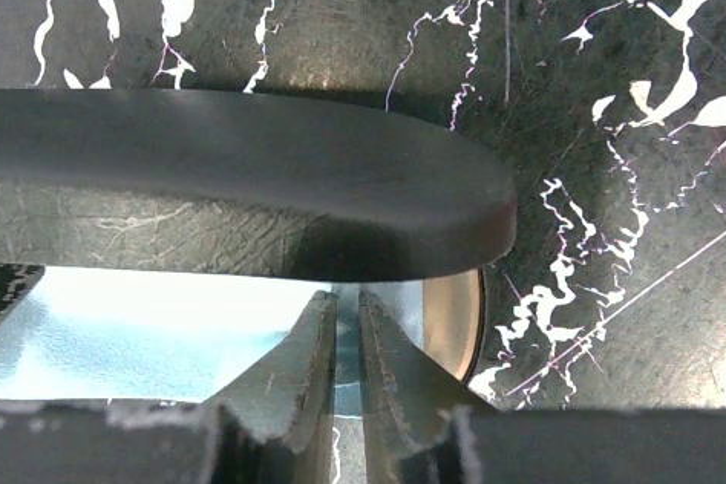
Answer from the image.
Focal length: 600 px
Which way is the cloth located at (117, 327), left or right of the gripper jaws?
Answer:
Left.
